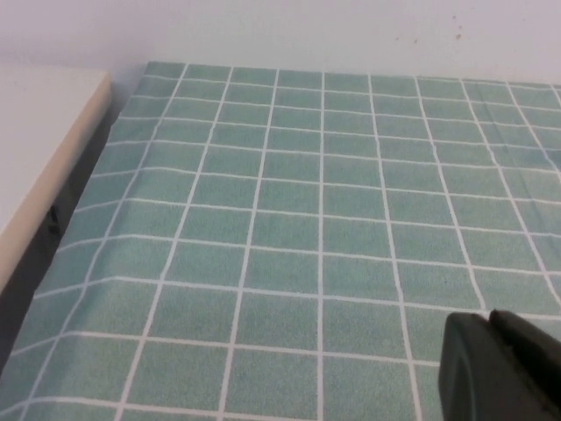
In this picture, how far from the camera is the point at column 75, row 64?
Answer: 590mm
What's the distance from my viewpoint to the point at column 540, row 356?
Answer: 94mm
Please report the distance between the lens and the point at column 163, row 374.
Answer: 278mm
Tell me if the point at column 465, row 83 is beyond 800mm from the camera. Answer yes or no.
Answer: no
Tell me how far into the scene the point at column 397, row 19 sits, measured from the camera.
Answer: 543mm
Guess how far the point at column 459, row 53 is from the lens.
Answer: 564mm
Calculate the distance from the point at column 465, row 83 to the point at column 459, row 53.
Answer: 32mm
